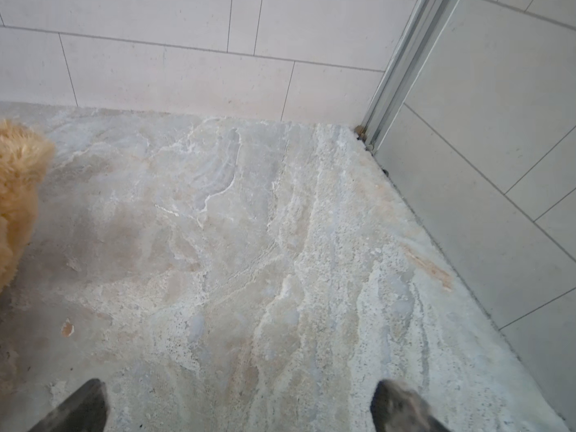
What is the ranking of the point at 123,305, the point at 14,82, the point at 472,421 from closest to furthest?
the point at 123,305, the point at 472,421, the point at 14,82

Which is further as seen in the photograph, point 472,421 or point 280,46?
point 280,46

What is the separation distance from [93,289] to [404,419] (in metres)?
0.204

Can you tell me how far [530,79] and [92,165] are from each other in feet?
1.471

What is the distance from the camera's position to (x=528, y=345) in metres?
0.308

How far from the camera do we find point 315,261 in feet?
0.863

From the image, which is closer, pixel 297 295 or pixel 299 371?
pixel 299 371

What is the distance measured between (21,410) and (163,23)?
15.58 inches

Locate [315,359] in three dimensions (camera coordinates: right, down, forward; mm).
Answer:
(18, 97, 198)

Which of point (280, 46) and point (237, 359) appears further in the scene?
point (280, 46)

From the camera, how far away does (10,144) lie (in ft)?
0.512

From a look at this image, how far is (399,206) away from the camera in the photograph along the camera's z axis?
0.360 meters

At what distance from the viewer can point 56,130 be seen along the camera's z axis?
0.960 ft

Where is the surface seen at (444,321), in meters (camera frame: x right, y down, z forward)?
(0.128, 0.085, 0.258)

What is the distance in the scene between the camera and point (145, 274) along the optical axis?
0.660 feet

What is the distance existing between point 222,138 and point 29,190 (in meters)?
0.242

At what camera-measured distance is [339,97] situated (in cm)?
47.4

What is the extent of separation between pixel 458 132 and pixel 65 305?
1.474ft

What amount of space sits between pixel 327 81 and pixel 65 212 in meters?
0.392

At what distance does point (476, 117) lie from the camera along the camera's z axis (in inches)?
14.72

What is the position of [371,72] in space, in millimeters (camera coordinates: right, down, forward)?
(117, -199, 463)

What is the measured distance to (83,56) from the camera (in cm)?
33.1

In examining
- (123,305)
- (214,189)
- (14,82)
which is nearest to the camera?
(123,305)
